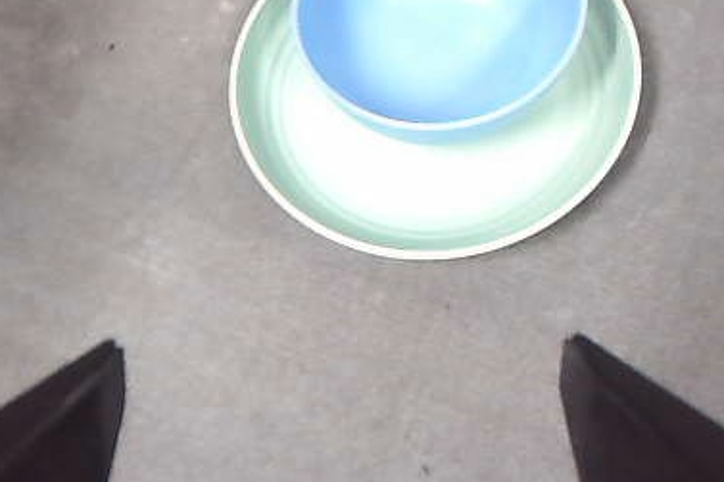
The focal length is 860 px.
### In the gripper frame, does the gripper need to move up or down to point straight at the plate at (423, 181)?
down

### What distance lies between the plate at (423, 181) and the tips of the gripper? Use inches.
12.0 inches

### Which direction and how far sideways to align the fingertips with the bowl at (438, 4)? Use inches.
right 2.1 inches

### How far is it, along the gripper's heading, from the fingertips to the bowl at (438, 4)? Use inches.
14.3 inches

